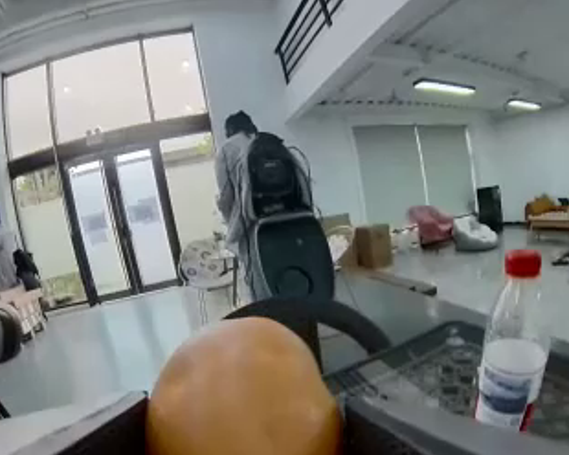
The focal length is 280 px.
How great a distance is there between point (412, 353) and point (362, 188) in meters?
4.712

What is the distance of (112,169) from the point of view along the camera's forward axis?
3.763 metres

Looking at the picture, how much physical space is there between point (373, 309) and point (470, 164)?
5594 mm

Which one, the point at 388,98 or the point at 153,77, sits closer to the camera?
the point at 153,77

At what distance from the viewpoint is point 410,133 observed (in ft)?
17.639

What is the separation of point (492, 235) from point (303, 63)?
13.791 ft

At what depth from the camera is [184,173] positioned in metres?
4.131

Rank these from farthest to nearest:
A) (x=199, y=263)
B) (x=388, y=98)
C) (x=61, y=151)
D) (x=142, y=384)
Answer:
1. (x=388, y=98)
2. (x=61, y=151)
3. (x=199, y=263)
4. (x=142, y=384)

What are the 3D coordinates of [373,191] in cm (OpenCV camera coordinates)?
(162.5, -66.3, 504.3)

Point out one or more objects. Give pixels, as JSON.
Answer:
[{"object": "red cap", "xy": [522, 265]}, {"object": "round orange-brown bun", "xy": [245, 444]}]

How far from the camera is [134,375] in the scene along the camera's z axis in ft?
5.496

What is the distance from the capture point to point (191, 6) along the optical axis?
12.427 feet

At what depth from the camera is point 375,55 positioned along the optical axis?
2.729 m

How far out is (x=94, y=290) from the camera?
12.067 ft

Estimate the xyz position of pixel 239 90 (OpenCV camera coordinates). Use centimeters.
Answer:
(-65.5, -213.9, 410.0)

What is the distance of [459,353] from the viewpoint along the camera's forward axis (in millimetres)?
440

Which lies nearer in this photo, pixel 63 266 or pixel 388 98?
pixel 63 266

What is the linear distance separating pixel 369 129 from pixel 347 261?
8.108 ft
